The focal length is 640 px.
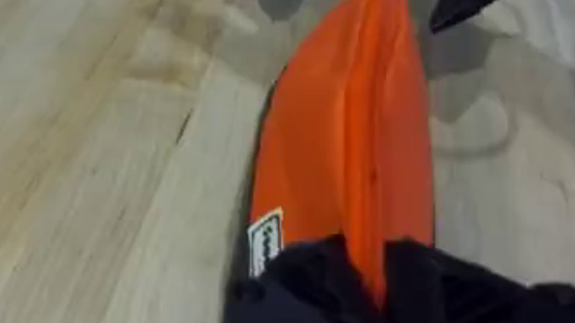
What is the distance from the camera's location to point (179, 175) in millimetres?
323

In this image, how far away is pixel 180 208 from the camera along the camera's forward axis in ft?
1.01

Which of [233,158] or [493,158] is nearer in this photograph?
[233,158]

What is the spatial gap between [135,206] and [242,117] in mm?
90

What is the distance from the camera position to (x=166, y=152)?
1.093 feet

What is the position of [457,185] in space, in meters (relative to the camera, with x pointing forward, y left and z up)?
(0.354, -0.090, -0.014)

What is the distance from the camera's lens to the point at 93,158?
32.1 centimetres

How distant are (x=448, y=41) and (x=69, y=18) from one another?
25.4 cm

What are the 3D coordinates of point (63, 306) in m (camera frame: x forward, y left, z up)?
(0.257, 0.095, -0.061)

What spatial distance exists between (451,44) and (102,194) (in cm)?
26.6

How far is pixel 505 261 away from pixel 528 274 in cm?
1.2

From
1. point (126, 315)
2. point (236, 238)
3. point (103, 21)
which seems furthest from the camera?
point (103, 21)

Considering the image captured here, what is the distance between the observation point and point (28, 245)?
276 mm

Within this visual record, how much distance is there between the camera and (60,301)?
259 mm

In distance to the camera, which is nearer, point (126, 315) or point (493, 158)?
point (126, 315)

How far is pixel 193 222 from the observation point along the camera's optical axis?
0.30m

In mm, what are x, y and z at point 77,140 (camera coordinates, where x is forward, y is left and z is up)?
(328, 111, 11)

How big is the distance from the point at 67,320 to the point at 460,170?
224 mm

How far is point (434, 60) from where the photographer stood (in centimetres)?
43.7

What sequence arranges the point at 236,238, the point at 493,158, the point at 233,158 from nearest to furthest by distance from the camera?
the point at 236,238 < the point at 233,158 < the point at 493,158

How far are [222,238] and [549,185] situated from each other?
0.612 ft

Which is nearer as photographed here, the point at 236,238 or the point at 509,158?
the point at 236,238

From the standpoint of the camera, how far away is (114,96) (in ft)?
1.17
